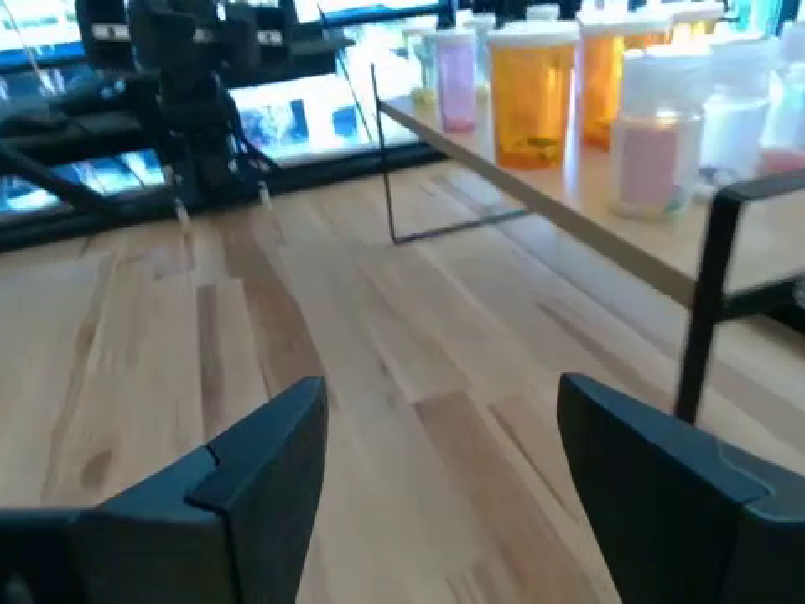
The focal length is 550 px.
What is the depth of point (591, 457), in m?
0.092
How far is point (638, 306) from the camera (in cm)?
42.6
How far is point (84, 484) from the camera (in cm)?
32.1
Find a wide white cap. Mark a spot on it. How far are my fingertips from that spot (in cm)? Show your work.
Where the fingertips would meet: at (452, 396), depth ≈ 10.9 cm
Wide white cap: at (599, 24), depth ≈ 27.5 cm
Forward = object depth - fingertip depth = 27.5 - 10.9 = 16.6 cm
Right of the fingertips ≈ 9.1 cm
Down from the fingertips ≈ -16.0 cm
Distance = √(forward² + right² + down²) = √(16.6² + 9.1² + (-16.0)²) = 24.8 cm
